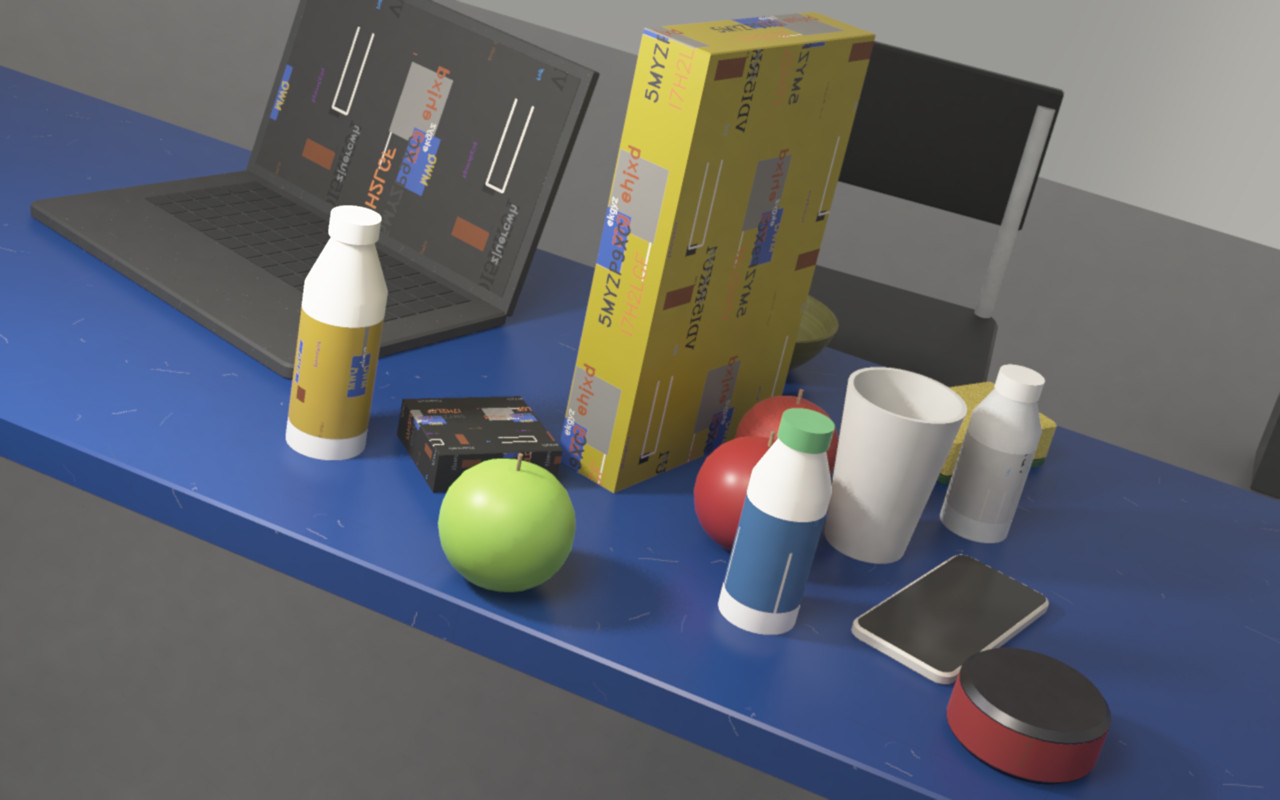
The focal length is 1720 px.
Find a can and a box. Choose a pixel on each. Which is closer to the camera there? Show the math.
Can: at (1028, 715), depth: about 91.8 cm
Box: at (472, 436), depth: about 109.2 cm
Compare the depths: 91.8 < 109.2
Closer to the camera: can
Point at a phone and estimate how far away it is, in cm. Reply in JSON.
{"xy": [949, 617], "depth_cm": 104.7}
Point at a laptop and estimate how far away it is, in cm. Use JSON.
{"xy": [377, 141], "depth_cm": 139.9}
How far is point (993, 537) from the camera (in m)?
1.16
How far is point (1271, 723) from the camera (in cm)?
102.7
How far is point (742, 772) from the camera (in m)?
2.38
